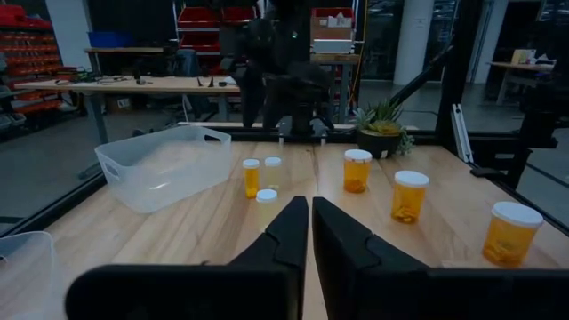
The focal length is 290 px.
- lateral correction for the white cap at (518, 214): Right by 10.0 inches
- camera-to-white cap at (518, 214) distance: 12.7 inches
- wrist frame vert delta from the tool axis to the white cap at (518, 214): Down by 4.4 inches
